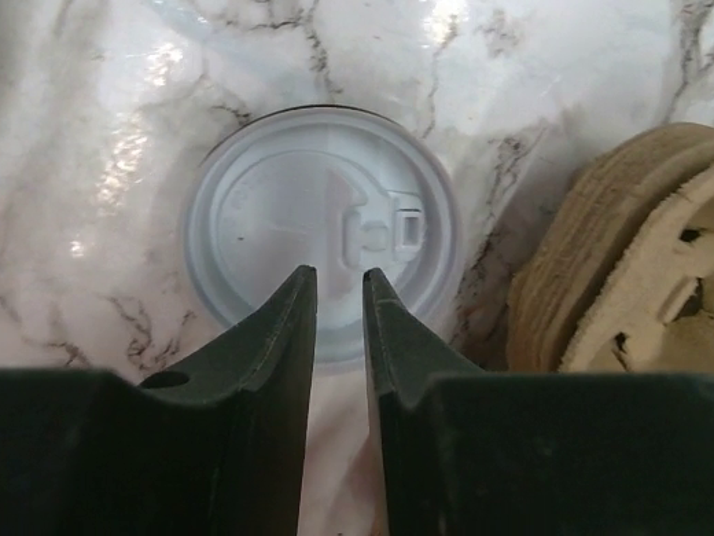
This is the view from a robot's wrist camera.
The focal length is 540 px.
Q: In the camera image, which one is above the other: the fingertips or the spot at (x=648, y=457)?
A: the fingertips
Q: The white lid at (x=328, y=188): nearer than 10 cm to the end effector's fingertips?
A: yes
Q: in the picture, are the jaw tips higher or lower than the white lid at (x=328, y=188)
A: lower
